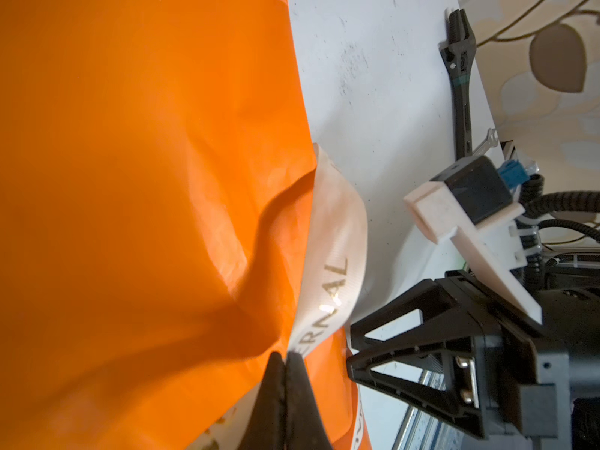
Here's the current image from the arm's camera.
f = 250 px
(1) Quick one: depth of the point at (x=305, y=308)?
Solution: Its depth is about 10.2 centimetres.
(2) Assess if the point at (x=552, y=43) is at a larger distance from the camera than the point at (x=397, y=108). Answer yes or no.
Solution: Yes
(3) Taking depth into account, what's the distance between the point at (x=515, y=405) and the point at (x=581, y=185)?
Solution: Straight line: 57.2 centimetres.
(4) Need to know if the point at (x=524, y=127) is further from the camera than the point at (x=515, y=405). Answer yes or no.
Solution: Yes
